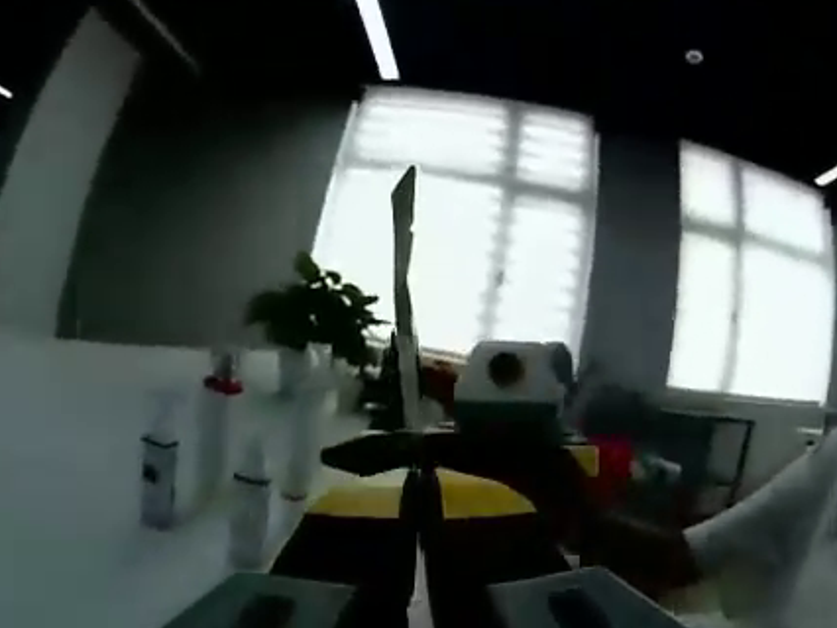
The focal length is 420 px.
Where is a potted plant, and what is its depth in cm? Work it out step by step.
Location: (319, 307)
Edges: (271, 341), (367, 294)
Size in the image = √((367 − 271)² + (341 − 294)²) = 107 px
Real size ≈ 28.7 cm
Distance from the camera = focal length × real size ÷ size in the image = 420 × 28.7 ÷ 107 = 112.7 cm
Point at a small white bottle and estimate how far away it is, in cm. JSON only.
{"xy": [248, 523], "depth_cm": 26.6}
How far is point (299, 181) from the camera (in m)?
2.65
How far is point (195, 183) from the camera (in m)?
2.75
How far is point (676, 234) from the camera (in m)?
2.34
